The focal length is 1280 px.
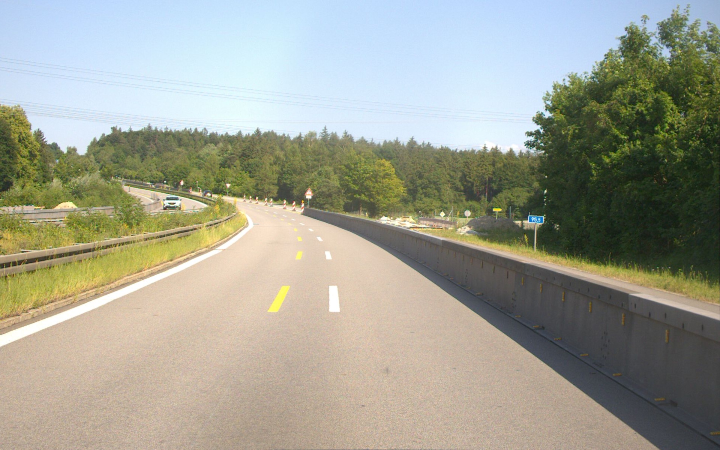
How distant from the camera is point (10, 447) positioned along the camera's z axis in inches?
317

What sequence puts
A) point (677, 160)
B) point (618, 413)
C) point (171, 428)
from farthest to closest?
point (677, 160), point (618, 413), point (171, 428)

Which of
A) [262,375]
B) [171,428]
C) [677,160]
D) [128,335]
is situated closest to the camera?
[171,428]

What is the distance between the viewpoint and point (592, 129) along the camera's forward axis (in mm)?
57952

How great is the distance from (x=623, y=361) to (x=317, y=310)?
7667 mm

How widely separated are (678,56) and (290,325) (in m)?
42.7

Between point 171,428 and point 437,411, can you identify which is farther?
point 437,411

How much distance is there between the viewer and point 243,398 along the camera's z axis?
1010 centimetres

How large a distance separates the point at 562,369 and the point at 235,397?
134 inches

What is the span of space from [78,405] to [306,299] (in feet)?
34.7

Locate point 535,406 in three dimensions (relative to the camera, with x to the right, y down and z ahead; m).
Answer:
(1.36, 1.41, 9.82)

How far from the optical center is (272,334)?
49.7ft

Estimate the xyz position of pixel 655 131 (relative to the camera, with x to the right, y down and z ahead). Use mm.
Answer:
(10840, -3211, 46759)

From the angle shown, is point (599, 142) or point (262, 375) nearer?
point (262, 375)

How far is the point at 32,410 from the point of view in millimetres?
9562

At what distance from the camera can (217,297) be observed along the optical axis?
20948mm

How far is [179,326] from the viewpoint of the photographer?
1611cm

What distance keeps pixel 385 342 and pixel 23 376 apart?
4.37 meters

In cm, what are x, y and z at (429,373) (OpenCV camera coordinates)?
(65, 138, 1162)

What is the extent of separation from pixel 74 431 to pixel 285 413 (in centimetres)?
159

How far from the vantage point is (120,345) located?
1377 centimetres

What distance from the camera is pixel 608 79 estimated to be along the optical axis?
60.5 m
